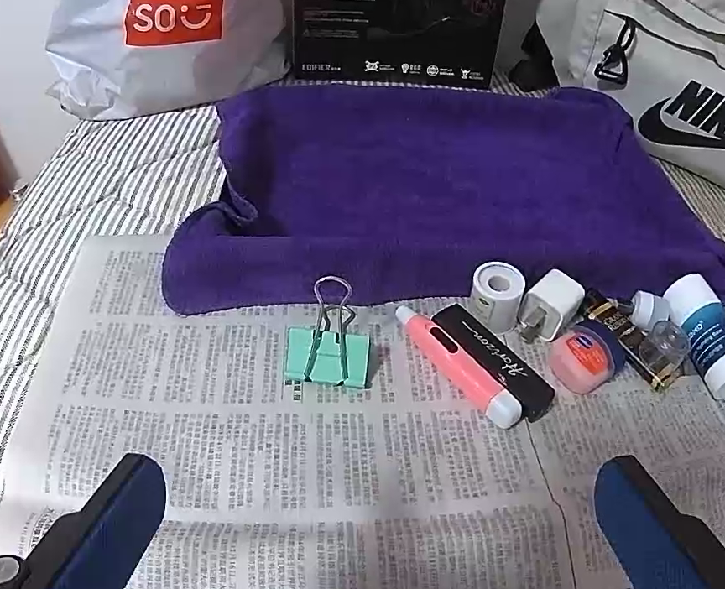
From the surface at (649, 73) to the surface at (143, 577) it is 52.7 cm.
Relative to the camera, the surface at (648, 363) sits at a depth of 26.2 cm.
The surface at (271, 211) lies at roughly 34.6 cm from the camera.
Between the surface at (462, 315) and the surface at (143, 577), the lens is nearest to the surface at (143, 577).
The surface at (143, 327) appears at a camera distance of 27.9 cm.
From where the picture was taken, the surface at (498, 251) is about 28.2 cm away.
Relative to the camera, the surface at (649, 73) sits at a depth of 39.2 cm.
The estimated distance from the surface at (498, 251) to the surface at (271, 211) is 15.6 cm.
